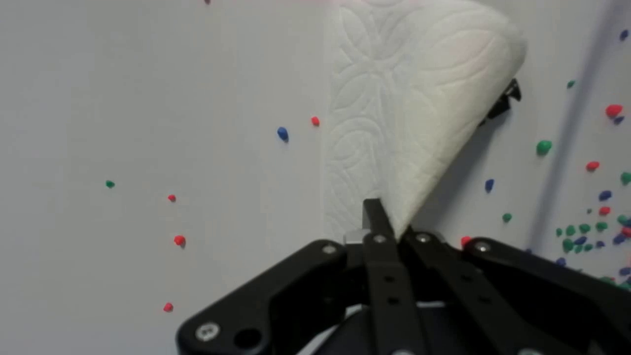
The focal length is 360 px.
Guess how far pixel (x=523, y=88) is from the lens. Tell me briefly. Estimated at 18.8 centimeters.
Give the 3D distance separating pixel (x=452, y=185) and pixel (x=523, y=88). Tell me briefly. I get 6.1 centimeters.
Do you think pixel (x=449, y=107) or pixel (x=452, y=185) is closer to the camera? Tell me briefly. It's pixel (x=449, y=107).
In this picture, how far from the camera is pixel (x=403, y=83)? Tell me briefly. I'd say 14.3 centimeters.
